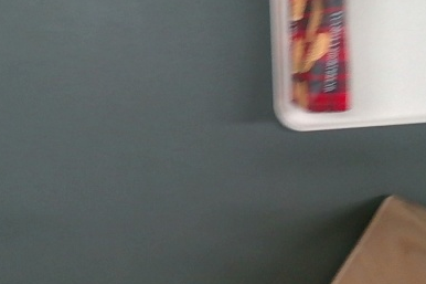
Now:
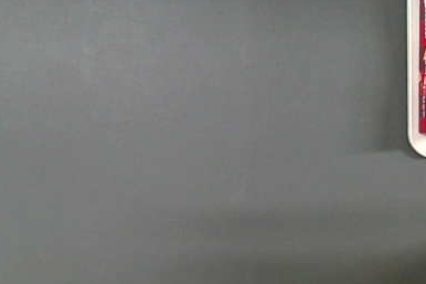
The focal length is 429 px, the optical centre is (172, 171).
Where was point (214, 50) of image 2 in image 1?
[64, 15]
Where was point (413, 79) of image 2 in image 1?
[281, 42]
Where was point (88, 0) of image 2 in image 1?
out of view
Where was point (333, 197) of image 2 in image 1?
[201, 171]
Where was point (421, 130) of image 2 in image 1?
[288, 101]
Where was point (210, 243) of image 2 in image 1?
[79, 216]
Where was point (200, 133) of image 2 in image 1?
[58, 104]
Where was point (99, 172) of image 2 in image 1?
out of view
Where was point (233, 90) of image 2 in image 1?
[87, 58]
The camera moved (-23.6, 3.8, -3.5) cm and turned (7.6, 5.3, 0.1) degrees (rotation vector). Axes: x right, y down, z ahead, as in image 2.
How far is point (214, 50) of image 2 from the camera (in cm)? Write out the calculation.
Match in image 1: (64, 15)
Lens distortion: small
Without the rotation = (64, 15) rotated by (-7.6, -5.3, -0.1) degrees = (25, 74)
Shift in x = 25 − 214 = -189 px
Pixels from centre = 25 − 172 = -147 px
Depth = (focal length × move right − pixels from centre × move ahead) ÷ shift = (429 × (-23.6) − (-147) × (-3.5)) ÷ (-189) = (-10124.4 − 514.5) ÷ (-189) = -10638.9 ÷ (-189) = 56.3 cm
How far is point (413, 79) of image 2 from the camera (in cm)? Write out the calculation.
Match in image 1: (281, 42)
Lens distortion: small
Without the rotation = (281, 42) rotated by (-7.6, -5.3, -0.1) degrees = (237, 104)
Shift in x = 237 − 413 = -176 px
Pixels from centre = 237 − 172 = 65 px
Depth = (focal length × move right − pixels from centre × move ahead) ÷ shift = (429 × (-23.6) − 65 × (-3.5)) ÷ (-176) = (-10124.4 − (-227.5)) ÷ (-176) = -9896.9 ÷ (-176) = 56.2 cm
